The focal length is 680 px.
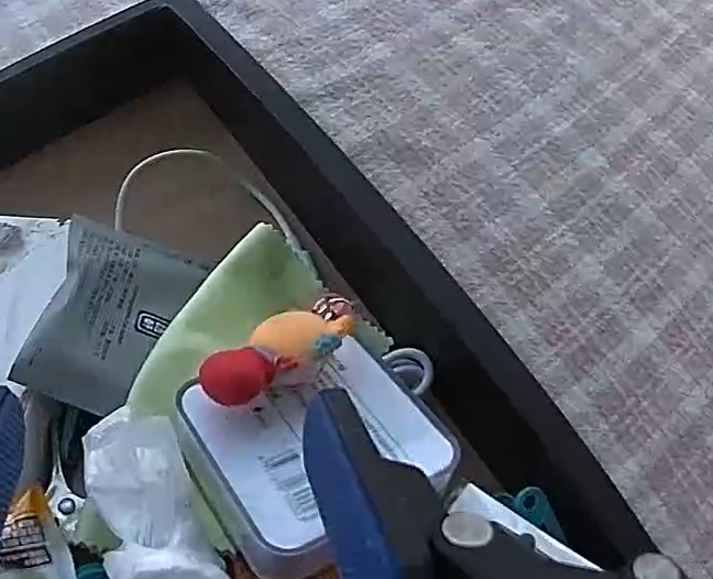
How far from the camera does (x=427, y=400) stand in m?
0.258

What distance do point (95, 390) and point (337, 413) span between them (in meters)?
0.126

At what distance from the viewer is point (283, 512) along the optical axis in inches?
6.93

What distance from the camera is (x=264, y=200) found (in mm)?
294

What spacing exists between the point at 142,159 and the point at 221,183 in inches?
1.66

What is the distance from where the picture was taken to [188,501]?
17.8cm

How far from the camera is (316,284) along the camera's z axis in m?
0.270

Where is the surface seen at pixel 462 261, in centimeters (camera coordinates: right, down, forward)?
(4.7, -1.1, 29.5)

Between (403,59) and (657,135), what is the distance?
0.148 m

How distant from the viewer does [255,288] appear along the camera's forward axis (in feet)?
0.825

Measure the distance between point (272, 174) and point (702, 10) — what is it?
13.16 inches

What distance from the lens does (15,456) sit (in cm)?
10.2

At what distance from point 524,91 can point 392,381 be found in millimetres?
200

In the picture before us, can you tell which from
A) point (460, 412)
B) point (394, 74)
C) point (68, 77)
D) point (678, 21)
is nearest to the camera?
point (460, 412)

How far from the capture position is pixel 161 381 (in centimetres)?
21.5

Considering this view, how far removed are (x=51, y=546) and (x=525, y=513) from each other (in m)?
0.151

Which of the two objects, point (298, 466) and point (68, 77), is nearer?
point (298, 466)

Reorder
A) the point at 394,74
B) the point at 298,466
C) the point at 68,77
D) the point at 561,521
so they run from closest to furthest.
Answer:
the point at 298,466 < the point at 561,521 < the point at 68,77 < the point at 394,74

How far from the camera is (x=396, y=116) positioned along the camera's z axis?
0.331m

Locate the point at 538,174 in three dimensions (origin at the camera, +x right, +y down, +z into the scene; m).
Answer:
(0.091, -0.053, 0.320)

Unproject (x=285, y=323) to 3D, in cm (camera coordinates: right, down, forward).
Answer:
(-2.1, 1.0, 20.2)

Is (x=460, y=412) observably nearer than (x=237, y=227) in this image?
Yes

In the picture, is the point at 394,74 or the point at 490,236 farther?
the point at 394,74
